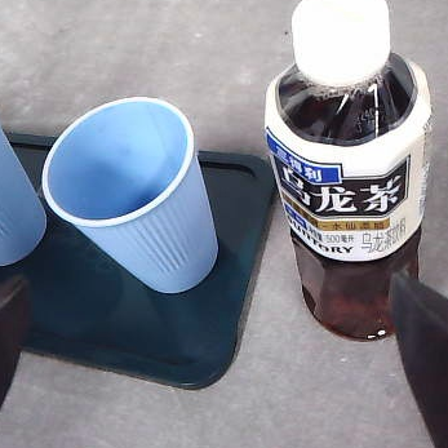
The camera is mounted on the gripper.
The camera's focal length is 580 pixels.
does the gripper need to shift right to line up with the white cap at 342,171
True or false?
true

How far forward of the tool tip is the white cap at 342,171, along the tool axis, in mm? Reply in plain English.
In the gripper's forward direction, the gap from the tips to the white cap at 342,171 measures 81mm.

